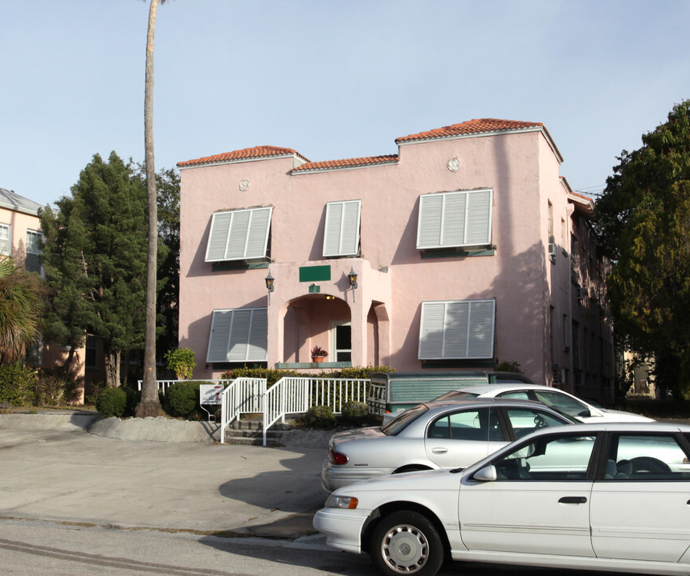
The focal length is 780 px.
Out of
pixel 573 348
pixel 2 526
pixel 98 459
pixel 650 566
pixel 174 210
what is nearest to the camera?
pixel 650 566

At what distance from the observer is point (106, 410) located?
61.2 ft

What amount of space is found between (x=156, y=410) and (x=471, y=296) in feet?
27.8

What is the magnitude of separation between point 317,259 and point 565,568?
16.2 meters

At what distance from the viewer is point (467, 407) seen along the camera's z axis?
27.9 ft

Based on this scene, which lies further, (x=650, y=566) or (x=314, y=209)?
(x=314, y=209)

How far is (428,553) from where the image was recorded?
6.34 meters

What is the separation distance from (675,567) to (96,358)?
28.1 metres

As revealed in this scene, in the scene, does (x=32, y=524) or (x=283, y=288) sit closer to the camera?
(x=32, y=524)

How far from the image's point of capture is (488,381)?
13767 millimetres

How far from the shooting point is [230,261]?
2273 centimetres

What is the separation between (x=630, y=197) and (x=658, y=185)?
1110 millimetres

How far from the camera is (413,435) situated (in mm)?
8507

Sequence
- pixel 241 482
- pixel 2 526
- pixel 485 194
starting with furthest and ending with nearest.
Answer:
pixel 485 194 → pixel 241 482 → pixel 2 526

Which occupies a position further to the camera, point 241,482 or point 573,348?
point 573,348

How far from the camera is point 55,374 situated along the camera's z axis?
27724 mm

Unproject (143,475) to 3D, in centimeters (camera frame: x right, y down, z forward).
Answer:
(-329, 305, 1281)

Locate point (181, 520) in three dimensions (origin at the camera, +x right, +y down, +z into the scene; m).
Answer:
(-1.99, 2.83, 9.56)

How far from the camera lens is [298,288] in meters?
19.7

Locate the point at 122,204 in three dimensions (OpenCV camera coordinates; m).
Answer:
(-7.45, -2.80, 26.29)

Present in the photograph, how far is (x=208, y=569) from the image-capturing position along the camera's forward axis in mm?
6990

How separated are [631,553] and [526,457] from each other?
1.04 m

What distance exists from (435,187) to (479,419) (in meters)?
13.3
